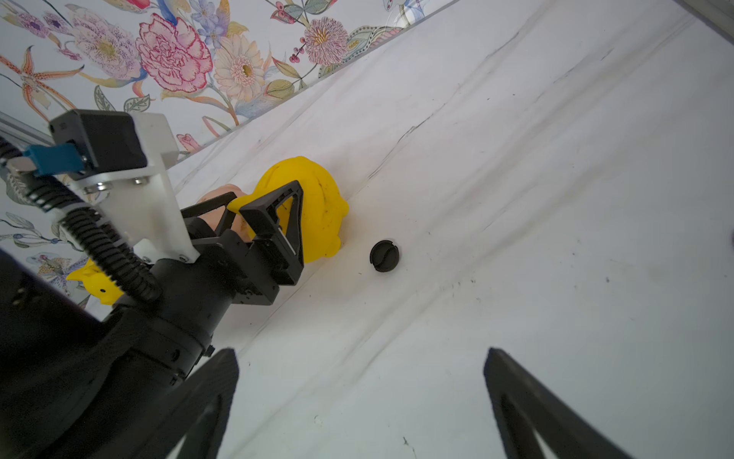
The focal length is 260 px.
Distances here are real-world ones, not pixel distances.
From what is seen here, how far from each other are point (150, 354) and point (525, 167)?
0.340m

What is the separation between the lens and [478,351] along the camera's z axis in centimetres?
23.0

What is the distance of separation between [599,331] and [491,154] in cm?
18.3

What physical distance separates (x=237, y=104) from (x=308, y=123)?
23.6 cm

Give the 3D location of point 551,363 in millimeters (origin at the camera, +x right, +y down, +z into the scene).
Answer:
(155, 107, 205)

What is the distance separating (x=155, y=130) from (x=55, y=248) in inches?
31.15

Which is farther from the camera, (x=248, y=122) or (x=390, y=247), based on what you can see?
(x=248, y=122)

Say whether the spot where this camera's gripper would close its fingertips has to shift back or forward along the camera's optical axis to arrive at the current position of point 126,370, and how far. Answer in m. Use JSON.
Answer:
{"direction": "forward", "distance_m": 0.030}

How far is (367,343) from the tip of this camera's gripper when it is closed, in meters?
0.197

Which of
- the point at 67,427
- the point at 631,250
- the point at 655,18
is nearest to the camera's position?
the point at 67,427

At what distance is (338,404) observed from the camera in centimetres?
26.6

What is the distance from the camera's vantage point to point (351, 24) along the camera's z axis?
49.3 centimetres

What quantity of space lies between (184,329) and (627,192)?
357 mm

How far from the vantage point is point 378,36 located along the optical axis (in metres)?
0.508

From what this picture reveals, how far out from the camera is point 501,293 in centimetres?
23.9

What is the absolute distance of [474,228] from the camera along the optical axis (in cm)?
27.3

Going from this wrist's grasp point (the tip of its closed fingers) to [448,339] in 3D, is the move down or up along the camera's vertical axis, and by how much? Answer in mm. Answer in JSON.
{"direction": "down", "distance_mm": 56}

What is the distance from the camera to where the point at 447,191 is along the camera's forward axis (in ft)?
0.999

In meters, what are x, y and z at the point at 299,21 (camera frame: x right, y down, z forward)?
(-0.110, -0.348, 0.482)

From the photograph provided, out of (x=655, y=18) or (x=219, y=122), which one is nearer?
(x=655, y=18)

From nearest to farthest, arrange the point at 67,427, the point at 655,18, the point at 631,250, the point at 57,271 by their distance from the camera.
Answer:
the point at 67,427
the point at 631,250
the point at 655,18
the point at 57,271

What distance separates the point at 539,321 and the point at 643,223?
114mm

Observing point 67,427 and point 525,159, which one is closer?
point 67,427

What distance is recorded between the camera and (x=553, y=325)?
0.214 metres

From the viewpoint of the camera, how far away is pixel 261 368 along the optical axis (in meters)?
0.325

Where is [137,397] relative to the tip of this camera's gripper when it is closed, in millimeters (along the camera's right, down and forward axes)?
(-107, 30, 29)

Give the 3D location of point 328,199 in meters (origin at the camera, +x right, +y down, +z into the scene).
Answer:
(-0.032, -0.021, 0.274)
